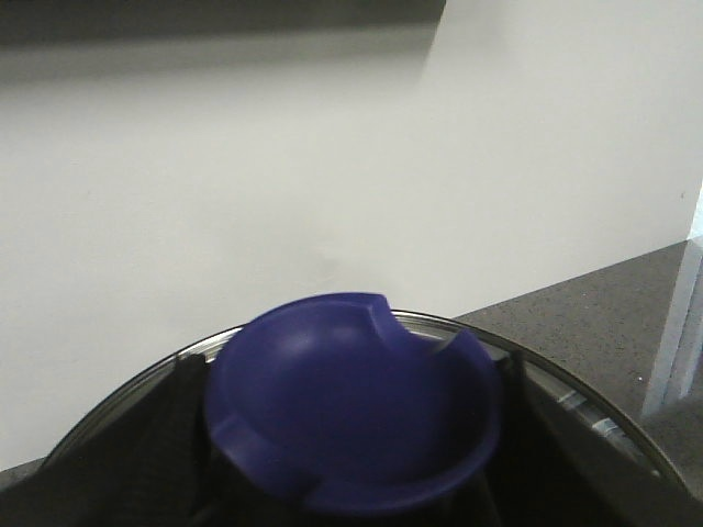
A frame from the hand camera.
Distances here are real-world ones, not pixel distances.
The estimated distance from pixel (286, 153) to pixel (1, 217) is 18 cm.
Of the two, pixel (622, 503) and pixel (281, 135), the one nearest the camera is pixel (622, 503).
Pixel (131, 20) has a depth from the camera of 32 cm.
